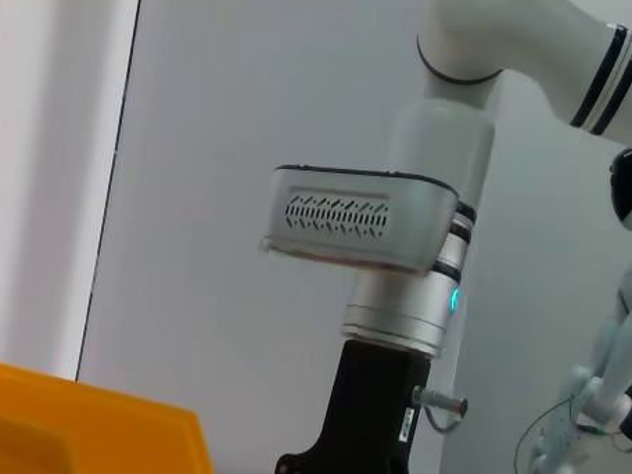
[request] Could you work out the distance between the spot at (222, 125) and the spot at (183, 161)? Give it in cm. Roughly is fine. Just the number.
[reply] 6
[request] What's nearer the camera in this picture, the spot at (564, 326) or the spot at (47, 424)?
[reply] spot at (47, 424)
[request] Find out if the spot at (354, 65) is farther than 210 cm from the camera
Reply YES or NO.
[reply] NO.
